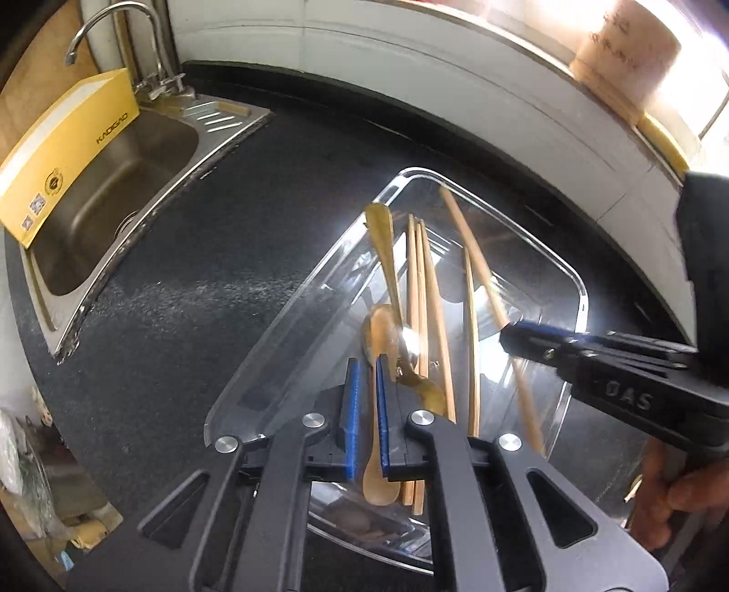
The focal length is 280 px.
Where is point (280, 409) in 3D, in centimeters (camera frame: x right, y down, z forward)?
(-5.8, 7.8, 17.5)

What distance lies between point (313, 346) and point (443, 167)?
9.76 inches

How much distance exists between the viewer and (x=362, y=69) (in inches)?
10.35

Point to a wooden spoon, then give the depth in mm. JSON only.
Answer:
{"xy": [380, 328], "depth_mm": 192}

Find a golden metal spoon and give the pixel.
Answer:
(387, 259)

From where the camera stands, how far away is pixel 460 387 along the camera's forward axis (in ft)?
0.653

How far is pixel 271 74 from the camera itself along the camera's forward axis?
30.0cm

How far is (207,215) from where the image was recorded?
0.230 meters

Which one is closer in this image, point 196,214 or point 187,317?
point 187,317

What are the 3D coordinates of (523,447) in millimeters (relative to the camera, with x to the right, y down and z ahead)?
(44, 43, 61)

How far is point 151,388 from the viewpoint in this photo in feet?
0.540

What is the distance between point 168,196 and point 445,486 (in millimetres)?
318

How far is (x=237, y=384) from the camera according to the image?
0.460 ft

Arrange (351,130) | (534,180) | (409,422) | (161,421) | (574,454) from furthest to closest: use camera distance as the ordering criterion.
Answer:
1. (351,130)
2. (534,180)
3. (574,454)
4. (161,421)
5. (409,422)

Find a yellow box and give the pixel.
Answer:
(63, 154)

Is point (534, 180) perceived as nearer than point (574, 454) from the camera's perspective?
No

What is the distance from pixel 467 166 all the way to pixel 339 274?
0.763ft

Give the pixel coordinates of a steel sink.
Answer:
(114, 181)

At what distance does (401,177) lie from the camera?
0.702 feet

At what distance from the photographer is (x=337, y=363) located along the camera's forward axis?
0.194 meters

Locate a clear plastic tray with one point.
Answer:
[579, 291]

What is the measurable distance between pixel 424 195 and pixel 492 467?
0.220 meters

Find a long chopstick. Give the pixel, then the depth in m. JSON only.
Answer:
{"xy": [471, 318], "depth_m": 0.217}
